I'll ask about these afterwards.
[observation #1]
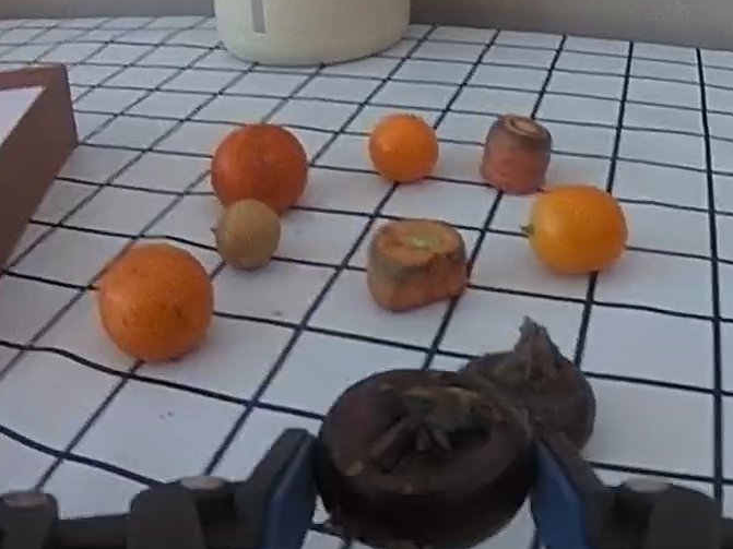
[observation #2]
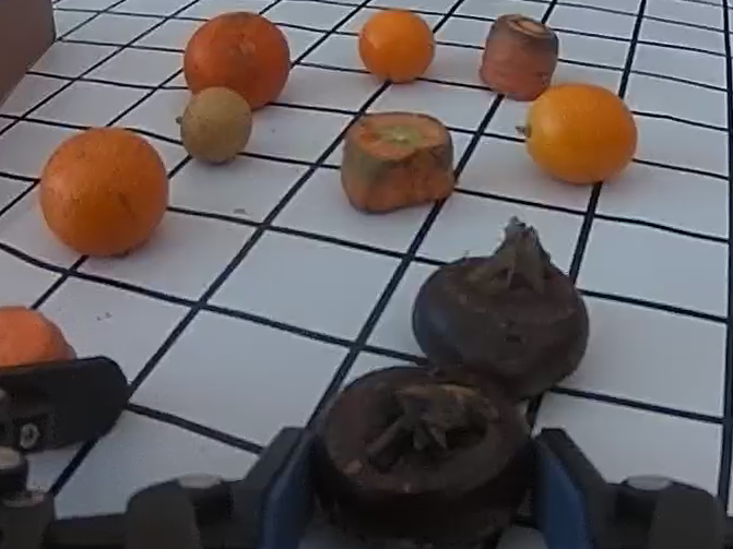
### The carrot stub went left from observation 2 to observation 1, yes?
No.

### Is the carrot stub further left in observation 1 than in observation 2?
No.

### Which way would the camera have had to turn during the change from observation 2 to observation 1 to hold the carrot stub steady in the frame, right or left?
Right.

